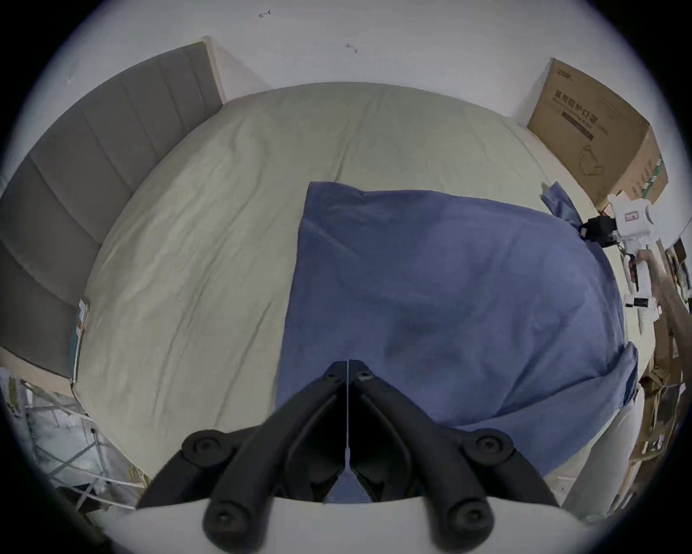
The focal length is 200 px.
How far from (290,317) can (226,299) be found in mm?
73

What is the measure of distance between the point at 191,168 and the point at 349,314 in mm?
433

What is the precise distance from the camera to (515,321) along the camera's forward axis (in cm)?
16.7

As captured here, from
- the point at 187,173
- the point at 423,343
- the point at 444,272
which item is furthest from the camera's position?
the point at 187,173

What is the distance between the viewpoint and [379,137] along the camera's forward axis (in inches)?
12.43

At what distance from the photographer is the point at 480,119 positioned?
44.9 cm

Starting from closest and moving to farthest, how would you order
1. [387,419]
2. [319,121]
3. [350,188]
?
[387,419], [350,188], [319,121]

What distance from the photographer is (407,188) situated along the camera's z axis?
249 millimetres

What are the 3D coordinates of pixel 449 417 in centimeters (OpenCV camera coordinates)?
(8.9, 12.0, 13.6)

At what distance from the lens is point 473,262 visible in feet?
0.65

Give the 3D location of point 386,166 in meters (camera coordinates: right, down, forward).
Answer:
(0.059, -0.166, 0.272)

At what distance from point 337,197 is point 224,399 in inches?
9.88

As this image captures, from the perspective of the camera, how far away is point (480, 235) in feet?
0.71

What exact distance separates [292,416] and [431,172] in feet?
1.08

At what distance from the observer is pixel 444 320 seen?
0.17m

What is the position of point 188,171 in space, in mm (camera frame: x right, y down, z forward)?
(-327, -221, 303)

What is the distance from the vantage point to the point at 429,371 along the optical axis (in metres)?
0.15

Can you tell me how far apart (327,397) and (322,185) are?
0.812 ft

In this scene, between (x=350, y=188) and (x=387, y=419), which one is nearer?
(x=387, y=419)

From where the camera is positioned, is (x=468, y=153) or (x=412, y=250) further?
(x=468, y=153)

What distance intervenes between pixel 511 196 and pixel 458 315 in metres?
0.26

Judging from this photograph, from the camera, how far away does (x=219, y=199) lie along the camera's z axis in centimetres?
25.0

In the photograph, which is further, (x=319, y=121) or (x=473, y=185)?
(x=319, y=121)
